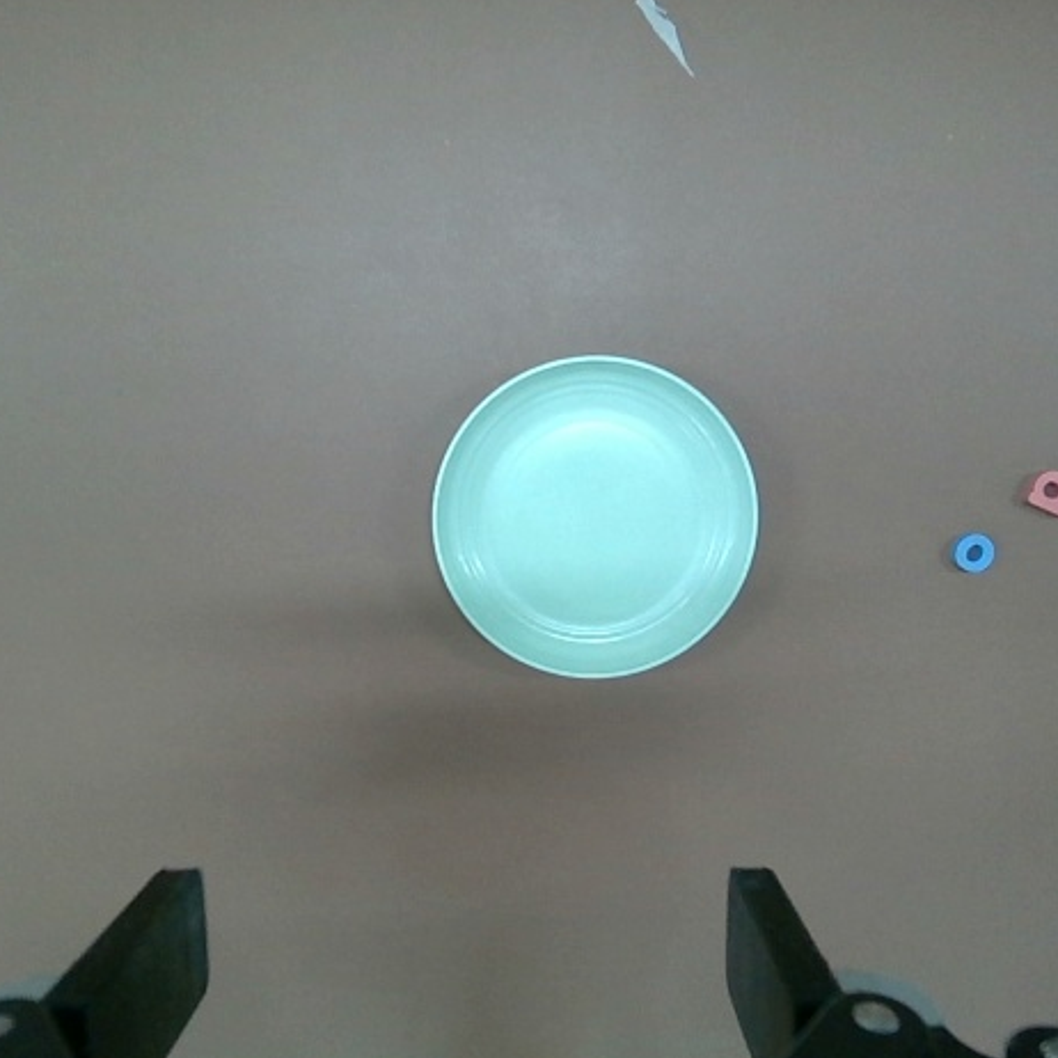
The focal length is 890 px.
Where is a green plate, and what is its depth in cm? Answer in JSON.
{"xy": [596, 514], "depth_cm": 55.9}
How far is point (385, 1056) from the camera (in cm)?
62.6
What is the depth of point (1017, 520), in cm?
56.8
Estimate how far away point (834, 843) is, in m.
0.602
